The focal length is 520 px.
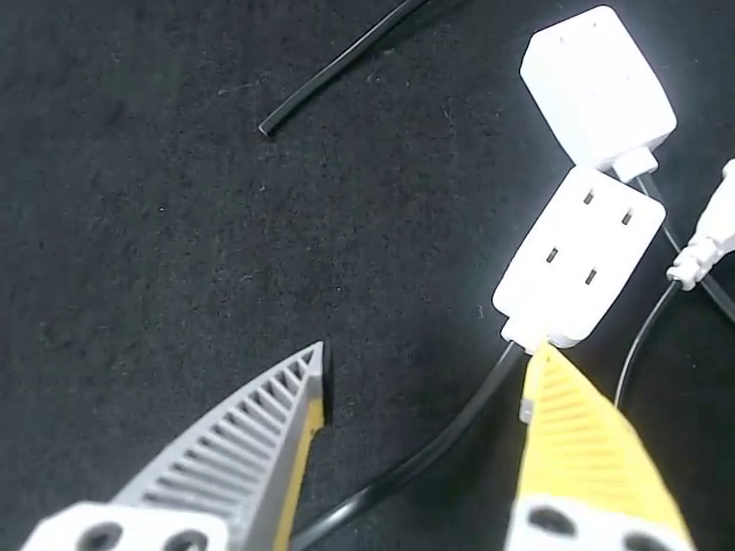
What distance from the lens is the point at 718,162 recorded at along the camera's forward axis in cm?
17.6

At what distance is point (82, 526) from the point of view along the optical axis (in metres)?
0.07

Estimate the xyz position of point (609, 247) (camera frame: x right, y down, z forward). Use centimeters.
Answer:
(7.4, -0.6, 15.2)

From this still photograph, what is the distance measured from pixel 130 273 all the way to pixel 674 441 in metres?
0.18

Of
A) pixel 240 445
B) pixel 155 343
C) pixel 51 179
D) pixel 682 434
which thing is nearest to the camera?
pixel 240 445

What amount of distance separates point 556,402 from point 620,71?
0.11 meters

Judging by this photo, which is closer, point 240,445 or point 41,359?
point 240,445

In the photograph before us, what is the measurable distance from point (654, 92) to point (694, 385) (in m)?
0.09

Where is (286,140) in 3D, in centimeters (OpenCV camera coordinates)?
(-2.6, -4.9, 19.9)

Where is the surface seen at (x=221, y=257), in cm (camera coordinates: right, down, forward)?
(-4.8, -0.4, 18.7)

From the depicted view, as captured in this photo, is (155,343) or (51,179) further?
(51,179)

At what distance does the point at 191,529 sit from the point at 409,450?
0.10 metres

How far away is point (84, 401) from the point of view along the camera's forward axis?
0.18 m

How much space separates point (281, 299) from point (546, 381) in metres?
0.09

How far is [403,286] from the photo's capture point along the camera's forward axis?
6.92 inches

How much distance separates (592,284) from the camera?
0.15 metres

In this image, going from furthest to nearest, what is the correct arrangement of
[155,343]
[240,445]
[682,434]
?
[155,343] > [682,434] > [240,445]

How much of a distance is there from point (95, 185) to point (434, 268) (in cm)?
13.4

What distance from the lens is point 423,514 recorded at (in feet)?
0.51

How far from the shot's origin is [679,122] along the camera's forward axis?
182 millimetres

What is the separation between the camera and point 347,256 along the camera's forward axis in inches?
7.14

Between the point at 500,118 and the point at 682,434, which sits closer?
the point at 682,434

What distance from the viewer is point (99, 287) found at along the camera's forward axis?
0.622 feet
